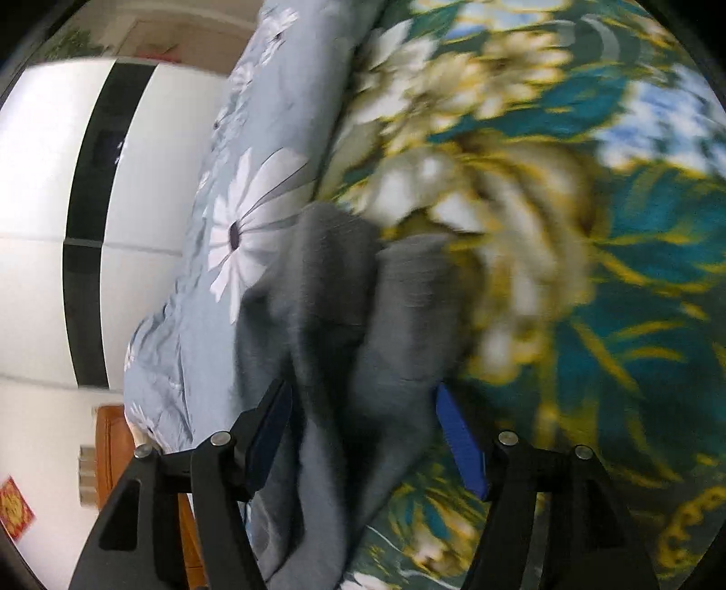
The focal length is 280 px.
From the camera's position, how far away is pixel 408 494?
0.128 metres

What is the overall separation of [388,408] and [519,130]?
5.97 inches

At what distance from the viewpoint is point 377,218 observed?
17.8 cm

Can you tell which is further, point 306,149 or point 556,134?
point 306,149

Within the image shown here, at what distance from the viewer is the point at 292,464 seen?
13.2 centimetres

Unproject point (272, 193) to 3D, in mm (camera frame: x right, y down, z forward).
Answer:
(-79, -105, 227)

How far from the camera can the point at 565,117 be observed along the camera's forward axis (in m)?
0.081

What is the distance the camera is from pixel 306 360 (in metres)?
0.117

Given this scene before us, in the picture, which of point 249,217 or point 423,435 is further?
point 249,217

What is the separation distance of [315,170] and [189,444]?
0.822m

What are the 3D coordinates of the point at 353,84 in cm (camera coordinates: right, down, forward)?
(-0.9, -23.0, 21.8)

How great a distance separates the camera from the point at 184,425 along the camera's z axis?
71.5 cm

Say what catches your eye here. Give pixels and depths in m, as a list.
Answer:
- grey garment (336, 295): 0.119 m
- blanket (590, 272): 0.080 m

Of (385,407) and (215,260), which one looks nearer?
(385,407)

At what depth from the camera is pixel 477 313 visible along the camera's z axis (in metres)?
0.119

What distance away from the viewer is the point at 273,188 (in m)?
0.225

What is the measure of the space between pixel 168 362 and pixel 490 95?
1.102 metres

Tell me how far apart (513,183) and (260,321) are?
0.447ft
